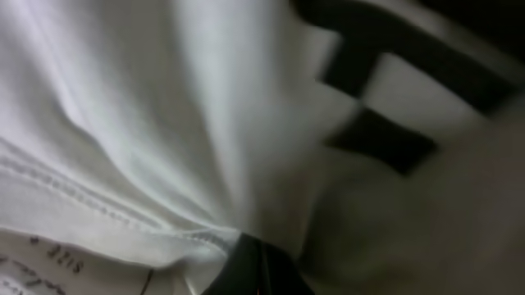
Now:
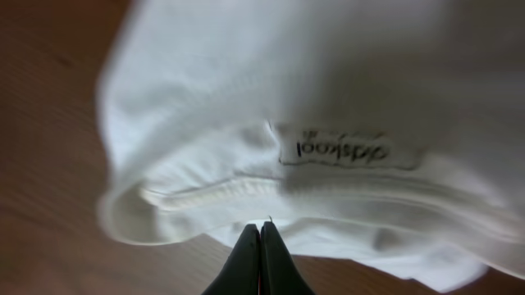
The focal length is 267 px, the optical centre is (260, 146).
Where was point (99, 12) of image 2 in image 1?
out of view
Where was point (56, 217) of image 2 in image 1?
out of view
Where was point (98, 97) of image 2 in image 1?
out of view
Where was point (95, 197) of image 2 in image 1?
out of view
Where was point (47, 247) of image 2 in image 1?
out of view
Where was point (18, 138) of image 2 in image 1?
out of view
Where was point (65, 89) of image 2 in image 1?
out of view
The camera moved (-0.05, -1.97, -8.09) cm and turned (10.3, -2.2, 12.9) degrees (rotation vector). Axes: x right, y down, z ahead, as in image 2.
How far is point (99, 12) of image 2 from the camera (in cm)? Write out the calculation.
Match in image 1: out of view, so can't triangulate
Depth by eye ≈ 15.6 cm
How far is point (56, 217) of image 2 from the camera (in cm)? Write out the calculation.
Match in image 1: out of view, so can't triangulate
Depth by eye ≈ 21.0 cm
